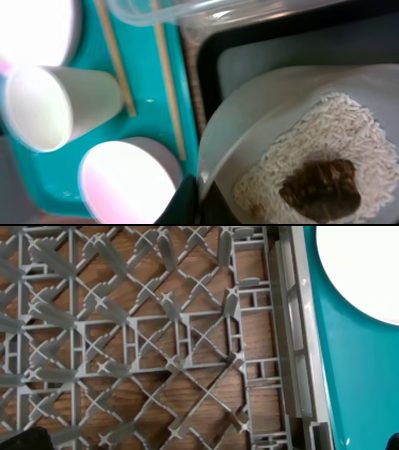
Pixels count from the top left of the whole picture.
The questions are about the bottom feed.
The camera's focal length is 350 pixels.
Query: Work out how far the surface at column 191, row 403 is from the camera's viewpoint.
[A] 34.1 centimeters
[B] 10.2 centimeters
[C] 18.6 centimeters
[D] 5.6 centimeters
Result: A
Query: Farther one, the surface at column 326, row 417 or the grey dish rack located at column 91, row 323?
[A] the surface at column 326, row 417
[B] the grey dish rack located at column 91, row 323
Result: B
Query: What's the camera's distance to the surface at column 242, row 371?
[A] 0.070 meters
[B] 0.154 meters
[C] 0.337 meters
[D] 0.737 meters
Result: C
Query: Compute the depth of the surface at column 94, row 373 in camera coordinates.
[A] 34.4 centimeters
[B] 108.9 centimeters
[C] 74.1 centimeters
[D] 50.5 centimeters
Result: A
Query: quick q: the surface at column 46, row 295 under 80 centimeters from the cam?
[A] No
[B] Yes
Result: B
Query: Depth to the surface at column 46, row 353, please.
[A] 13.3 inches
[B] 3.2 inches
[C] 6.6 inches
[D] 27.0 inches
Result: A
